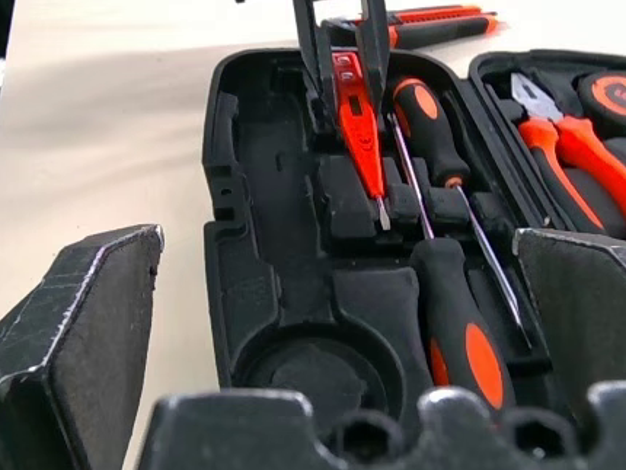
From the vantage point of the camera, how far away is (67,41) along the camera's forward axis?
373 millimetres

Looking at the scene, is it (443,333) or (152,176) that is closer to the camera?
(443,333)

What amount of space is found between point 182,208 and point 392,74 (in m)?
0.148

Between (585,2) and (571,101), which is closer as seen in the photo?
(571,101)

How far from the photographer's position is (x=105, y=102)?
333 millimetres

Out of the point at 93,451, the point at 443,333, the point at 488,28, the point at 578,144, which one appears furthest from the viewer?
the point at 488,28

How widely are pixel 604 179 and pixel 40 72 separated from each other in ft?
1.066

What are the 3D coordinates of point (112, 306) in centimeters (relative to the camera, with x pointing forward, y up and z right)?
(7.4, -0.9, -2.6)

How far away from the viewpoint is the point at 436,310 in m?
0.219

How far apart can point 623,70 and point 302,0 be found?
0.202 metres

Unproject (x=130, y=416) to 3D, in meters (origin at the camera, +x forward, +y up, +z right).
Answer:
(0.078, -0.025, -0.025)

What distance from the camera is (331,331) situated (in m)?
0.215

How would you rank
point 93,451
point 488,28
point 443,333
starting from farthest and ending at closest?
point 488,28
point 443,333
point 93,451

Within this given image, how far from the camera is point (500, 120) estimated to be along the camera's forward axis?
0.962ft

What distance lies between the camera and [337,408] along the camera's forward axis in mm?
198

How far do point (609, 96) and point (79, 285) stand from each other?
0.329 m

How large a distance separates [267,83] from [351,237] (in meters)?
0.124

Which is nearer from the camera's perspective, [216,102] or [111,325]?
[111,325]

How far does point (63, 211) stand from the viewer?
0.273 metres

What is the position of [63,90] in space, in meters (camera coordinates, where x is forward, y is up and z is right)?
(0.337, 0.086, -0.149)

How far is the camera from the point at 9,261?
0.822ft

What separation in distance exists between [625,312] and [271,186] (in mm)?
218

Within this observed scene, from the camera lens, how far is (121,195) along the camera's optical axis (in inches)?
11.15
